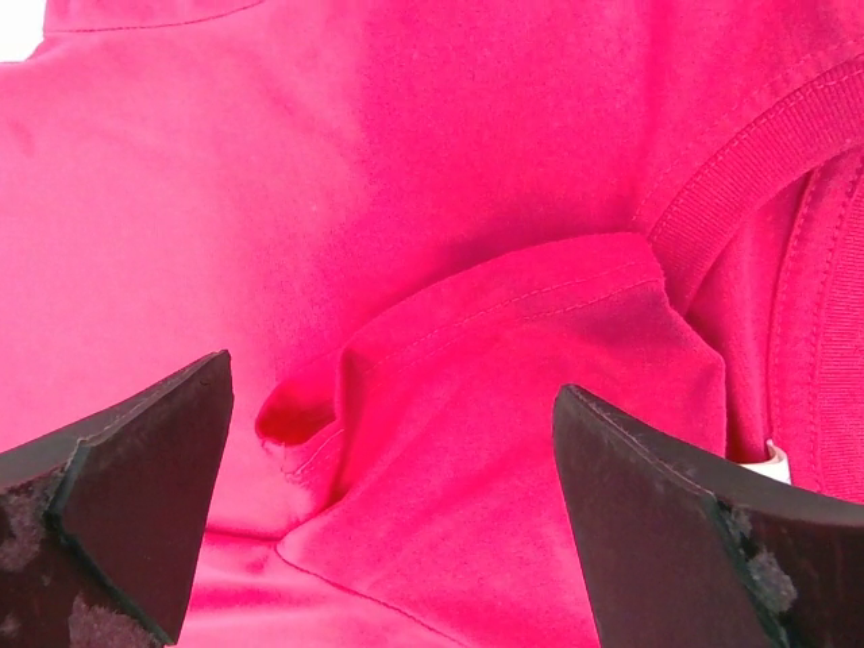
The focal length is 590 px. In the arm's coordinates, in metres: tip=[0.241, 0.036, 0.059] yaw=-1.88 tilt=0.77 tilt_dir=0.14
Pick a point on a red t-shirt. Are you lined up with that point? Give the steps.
Red t-shirt: pixel (459, 203)
Where the gripper would land if lowered straight down: (443, 352)
Gap right in the picture ≈ 0.005 m
Gap up in the picture ≈ 0.047 m
Picture right, in the arm's axes = (cos(yaw), sin(yaw)) = (cos(-1.88), sin(-1.88)) = (-0.304, -0.953)
Picture up, in the arm's axes = (-sin(yaw), cos(yaw)) = (0.953, -0.304)
Move = gap right × picture right + gap up × picture up = 0.005 × (-0.304, -0.953) + 0.047 × (0.953, -0.304) = (0.043, -0.019) m
Target = tip + move = (0.241, 0.036) + (0.043, -0.019) = (0.284, 0.017) m
Distance to move = √(0.043² + (-0.019)²) = 0.047 m
Lined up (within 0.02 m)? 0.047 ≥ 0.02, so no
